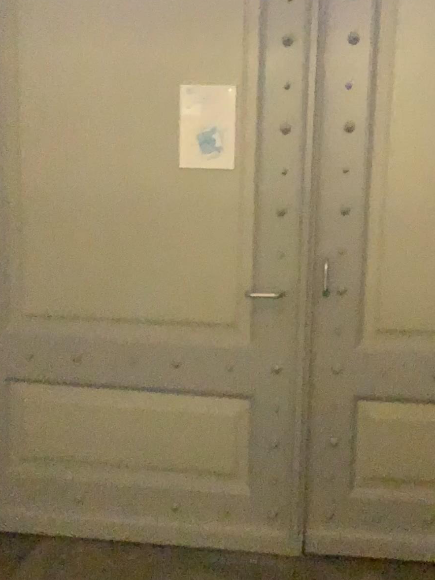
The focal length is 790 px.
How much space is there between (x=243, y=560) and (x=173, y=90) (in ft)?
5.97

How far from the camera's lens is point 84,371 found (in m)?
3.18

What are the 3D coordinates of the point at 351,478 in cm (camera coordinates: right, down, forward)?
(52, 74, 308)

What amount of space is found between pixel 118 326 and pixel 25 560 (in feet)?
3.21

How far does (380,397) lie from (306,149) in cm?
98

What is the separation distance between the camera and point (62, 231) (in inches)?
123

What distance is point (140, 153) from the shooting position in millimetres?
3015

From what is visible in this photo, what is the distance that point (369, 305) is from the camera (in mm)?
2975

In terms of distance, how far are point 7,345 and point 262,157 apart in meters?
1.27

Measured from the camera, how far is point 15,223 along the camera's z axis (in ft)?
10.3

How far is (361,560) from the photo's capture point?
10.1 ft

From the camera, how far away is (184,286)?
10.0ft

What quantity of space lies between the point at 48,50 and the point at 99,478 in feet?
5.53

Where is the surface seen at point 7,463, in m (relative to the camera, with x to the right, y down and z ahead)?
(-0.86, 0.71, 3.29)

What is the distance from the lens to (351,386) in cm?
302

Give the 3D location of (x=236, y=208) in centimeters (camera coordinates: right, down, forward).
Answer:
(7, -30, 297)

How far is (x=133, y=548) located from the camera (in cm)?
320

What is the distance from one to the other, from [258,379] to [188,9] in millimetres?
1399
